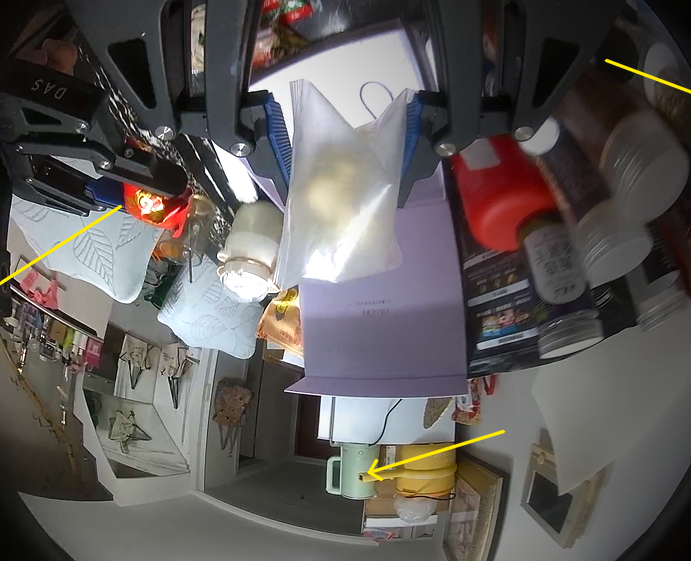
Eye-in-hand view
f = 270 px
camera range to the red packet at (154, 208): 0.119 m
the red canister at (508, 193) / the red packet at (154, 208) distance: 0.254 m
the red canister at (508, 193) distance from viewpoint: 0.184 m
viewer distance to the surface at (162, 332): 1.925 m
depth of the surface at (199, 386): 1.631 m
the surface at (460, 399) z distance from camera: 0.683 m
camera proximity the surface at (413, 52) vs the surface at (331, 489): The surface at (413, 52)
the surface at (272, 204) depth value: 0.423 m
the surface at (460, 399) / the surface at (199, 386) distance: 1.802 m
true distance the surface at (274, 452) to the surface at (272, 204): 3.584 m
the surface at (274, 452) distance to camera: 2.806 m
